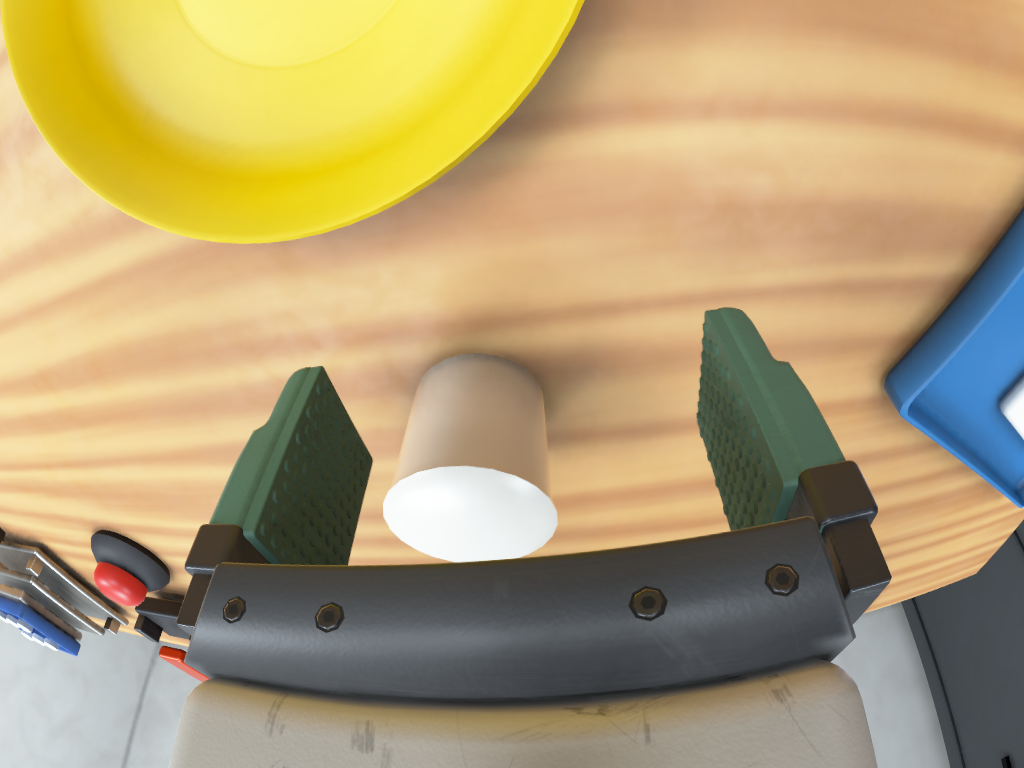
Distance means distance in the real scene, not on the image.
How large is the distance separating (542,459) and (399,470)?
0.212 feet

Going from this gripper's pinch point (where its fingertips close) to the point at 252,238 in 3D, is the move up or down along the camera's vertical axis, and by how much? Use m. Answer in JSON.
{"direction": "up", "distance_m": 0.054}

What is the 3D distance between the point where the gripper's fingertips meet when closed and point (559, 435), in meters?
0.173

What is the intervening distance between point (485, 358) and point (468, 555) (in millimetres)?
99

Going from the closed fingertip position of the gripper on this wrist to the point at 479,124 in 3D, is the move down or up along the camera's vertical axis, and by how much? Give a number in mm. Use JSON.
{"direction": "up", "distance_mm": 79}

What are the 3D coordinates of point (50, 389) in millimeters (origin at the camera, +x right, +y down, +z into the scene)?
(-363, 4, 285)

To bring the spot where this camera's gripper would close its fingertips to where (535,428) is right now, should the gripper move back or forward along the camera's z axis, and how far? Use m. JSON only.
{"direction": "forward", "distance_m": 0.109}

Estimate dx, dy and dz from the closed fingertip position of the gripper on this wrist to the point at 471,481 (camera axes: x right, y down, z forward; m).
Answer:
(-0.018, 0.036, 0.069)

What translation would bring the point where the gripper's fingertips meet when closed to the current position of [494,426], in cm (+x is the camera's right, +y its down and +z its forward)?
(-0.9, 1.6, 9.0)

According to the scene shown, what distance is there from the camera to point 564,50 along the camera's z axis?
164 millimetres

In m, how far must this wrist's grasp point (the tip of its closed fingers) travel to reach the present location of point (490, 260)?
0.112

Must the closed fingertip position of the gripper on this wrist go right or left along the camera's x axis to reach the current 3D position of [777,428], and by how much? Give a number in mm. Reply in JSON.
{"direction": "right", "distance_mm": 46}

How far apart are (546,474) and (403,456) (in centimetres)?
6.5

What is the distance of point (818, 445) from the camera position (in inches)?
3.01

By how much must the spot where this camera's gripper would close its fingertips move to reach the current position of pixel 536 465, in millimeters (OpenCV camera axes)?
(9, 33, 90)

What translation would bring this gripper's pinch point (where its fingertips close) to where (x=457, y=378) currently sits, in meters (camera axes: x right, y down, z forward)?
(-0.028, -0.005, 0.115)

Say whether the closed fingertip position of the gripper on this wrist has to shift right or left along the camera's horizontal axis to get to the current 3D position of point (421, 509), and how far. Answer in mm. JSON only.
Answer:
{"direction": "left", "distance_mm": 41}

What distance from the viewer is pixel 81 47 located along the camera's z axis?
0.121 metres

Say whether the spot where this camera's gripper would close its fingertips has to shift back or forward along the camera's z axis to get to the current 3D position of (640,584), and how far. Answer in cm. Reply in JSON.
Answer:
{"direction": "back", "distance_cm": 7.1}

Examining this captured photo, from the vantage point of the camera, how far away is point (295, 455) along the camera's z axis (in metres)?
0.106
